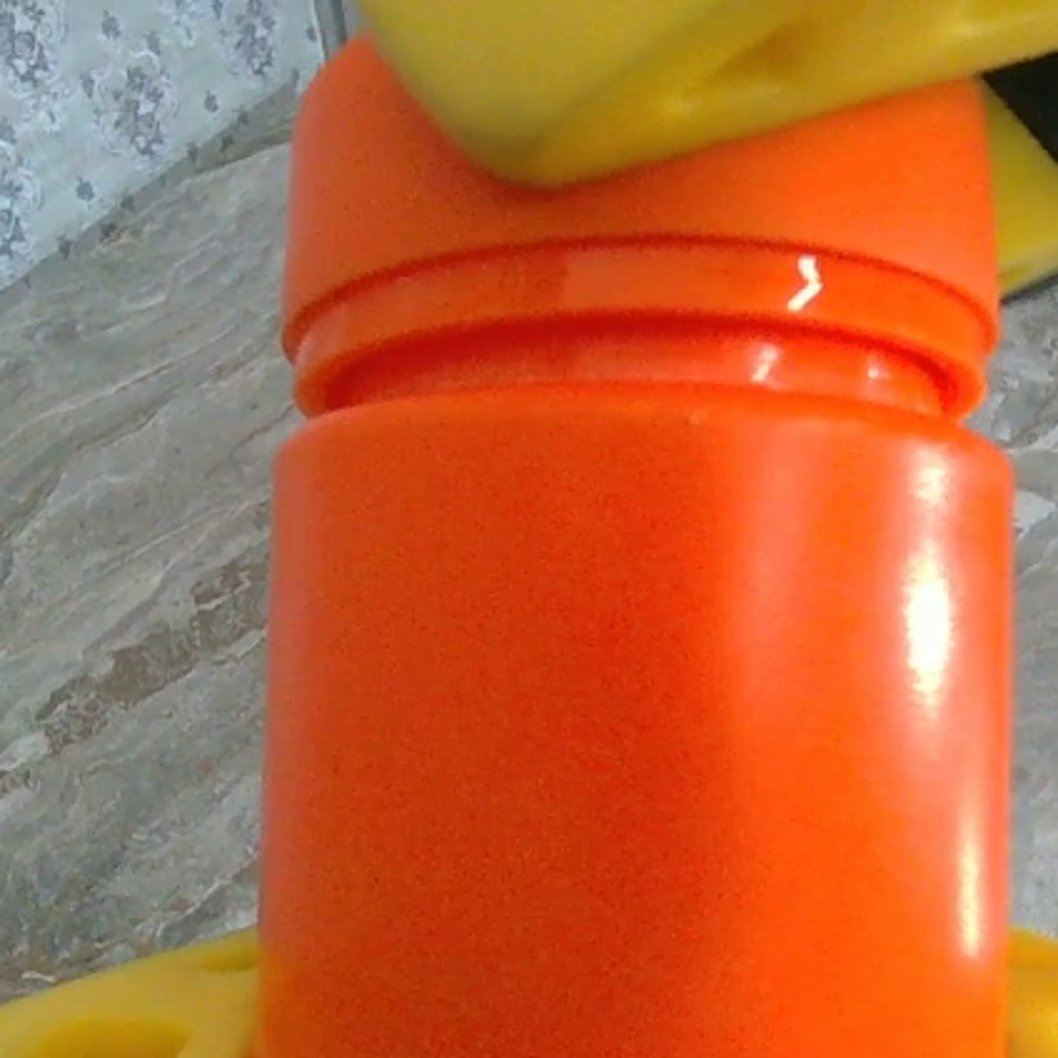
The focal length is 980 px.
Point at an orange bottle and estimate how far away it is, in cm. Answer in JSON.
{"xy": [642, 709], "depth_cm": 5.1}
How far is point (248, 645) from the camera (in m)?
0.371
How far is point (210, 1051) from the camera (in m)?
0.062
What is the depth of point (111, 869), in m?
0.315
